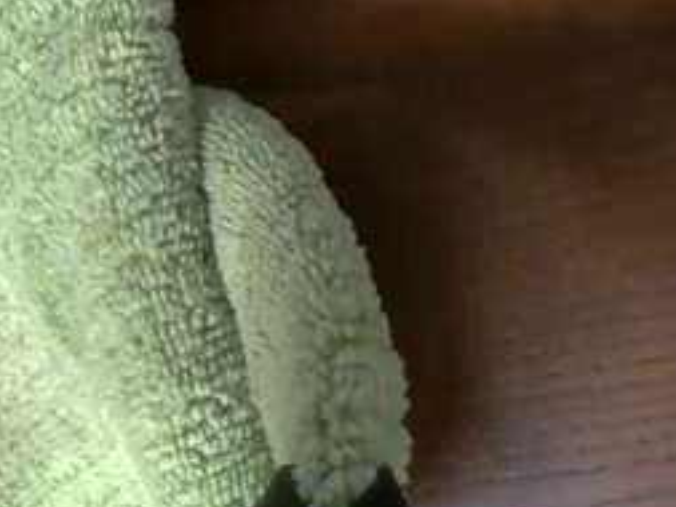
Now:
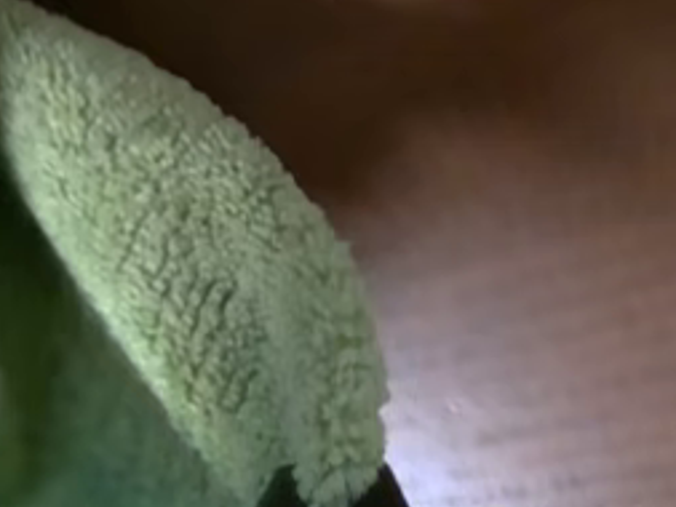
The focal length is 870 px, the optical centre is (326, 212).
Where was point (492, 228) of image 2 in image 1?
[632, 441]
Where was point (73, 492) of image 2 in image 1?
out of view
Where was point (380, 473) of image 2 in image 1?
on the gripper
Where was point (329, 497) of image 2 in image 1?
on the gripper
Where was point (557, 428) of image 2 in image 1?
out of view
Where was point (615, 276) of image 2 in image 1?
out of view
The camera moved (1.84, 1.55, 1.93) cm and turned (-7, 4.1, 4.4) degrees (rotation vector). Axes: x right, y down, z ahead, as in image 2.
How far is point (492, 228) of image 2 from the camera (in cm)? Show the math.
Match in image 1: (632, 441)
Lens distortion: small
With the camera's turn undone = (632, 441) rotated by (7, -4.1, -4.4) degrees = (570, 306)
Disparity in x = 570 − 492 = 78 px
Pixels from centre = 570 − 326 = 244 px
Depth = (focal length × move right − pixels from centre × move ahead) / disparity = (870 × 1.84 − 244 × 1.93) / 78 = (1600.8 − 470.92) / 78 = 1129.88 / 78 = 14.5 cm
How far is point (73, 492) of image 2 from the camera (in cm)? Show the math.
Match in image 1: out of view, so can't triangulate
Depth ≈ 15.3 cm
